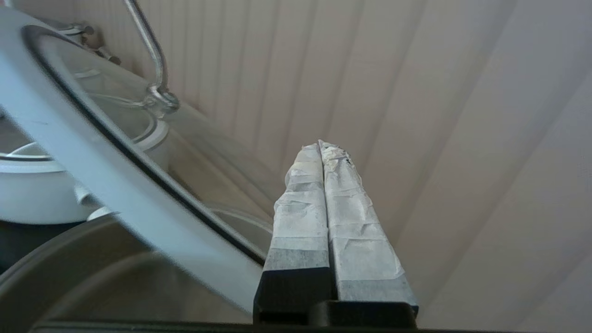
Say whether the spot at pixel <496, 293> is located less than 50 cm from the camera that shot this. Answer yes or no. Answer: Yes
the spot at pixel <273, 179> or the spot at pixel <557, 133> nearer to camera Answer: Going with the spot at pixel <557, 133>.
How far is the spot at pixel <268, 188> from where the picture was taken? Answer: That's 54.6 cm.
